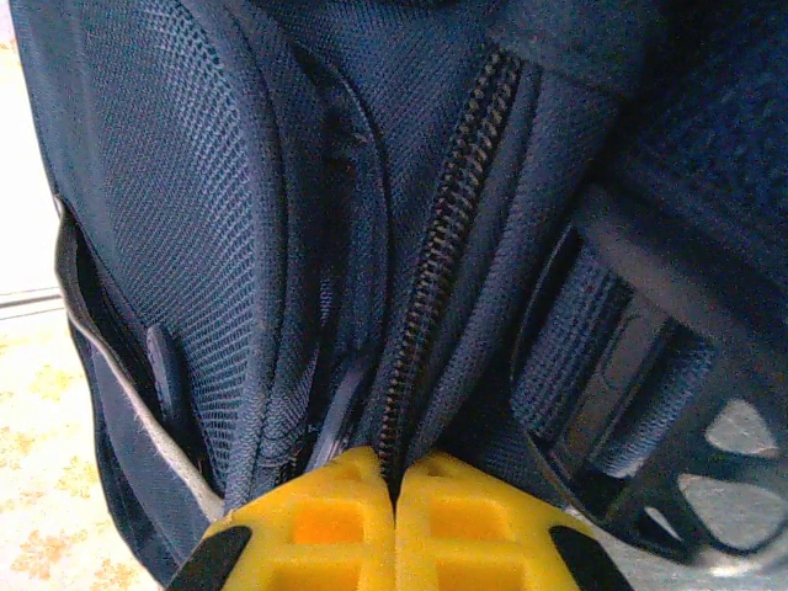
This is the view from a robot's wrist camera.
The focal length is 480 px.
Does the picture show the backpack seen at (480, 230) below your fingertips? no
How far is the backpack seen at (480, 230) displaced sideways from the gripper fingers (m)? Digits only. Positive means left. -0.011
